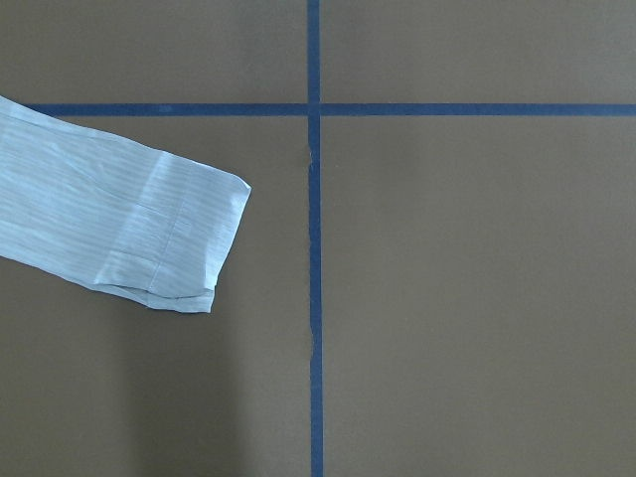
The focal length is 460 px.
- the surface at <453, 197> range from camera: 0.385 m
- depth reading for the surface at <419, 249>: 0.384 m
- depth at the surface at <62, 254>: 0.366 m
